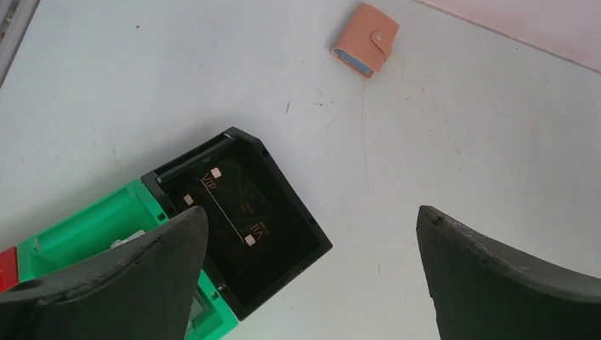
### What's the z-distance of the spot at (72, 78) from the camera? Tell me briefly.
43.6 cm.

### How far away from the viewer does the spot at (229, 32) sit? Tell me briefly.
Estimated at 51.4 cm.

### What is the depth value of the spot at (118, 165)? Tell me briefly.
The camera is 42.5 cm from the spot at (118, 165).

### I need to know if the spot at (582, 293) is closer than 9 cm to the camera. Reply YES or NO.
YES

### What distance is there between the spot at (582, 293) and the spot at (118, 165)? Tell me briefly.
Looks like 44.6 cm.

